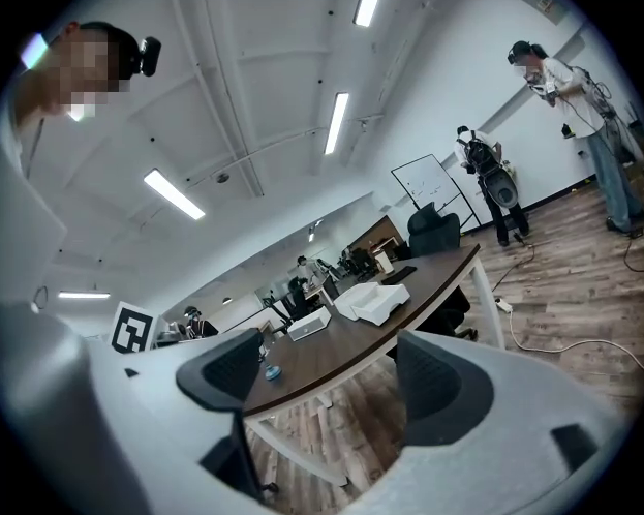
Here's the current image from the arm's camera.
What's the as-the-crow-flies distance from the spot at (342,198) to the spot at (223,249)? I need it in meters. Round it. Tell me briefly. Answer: Somewhere around 3.2 meters.
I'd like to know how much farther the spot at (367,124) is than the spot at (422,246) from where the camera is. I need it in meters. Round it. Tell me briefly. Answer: I'd say 1.6 meters.
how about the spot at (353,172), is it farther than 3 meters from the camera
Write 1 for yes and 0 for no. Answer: 1
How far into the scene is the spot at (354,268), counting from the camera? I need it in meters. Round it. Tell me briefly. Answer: That's 4.6 meters.
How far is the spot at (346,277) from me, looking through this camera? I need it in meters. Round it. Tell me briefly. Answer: Estimated at 4.7 meters.
